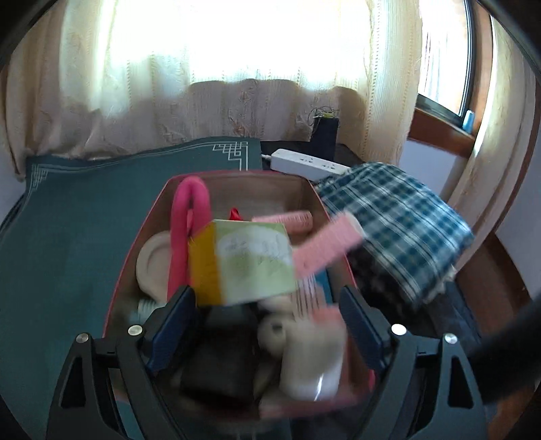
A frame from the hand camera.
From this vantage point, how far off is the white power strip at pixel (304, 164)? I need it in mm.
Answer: 350
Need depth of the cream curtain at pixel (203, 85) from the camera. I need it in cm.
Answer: 36.6
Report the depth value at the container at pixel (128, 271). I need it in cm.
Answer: 14.7
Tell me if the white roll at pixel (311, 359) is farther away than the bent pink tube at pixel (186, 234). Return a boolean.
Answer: False
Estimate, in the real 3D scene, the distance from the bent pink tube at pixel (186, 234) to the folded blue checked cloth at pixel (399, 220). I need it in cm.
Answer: 21.6
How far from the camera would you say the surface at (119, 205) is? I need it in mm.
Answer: 294
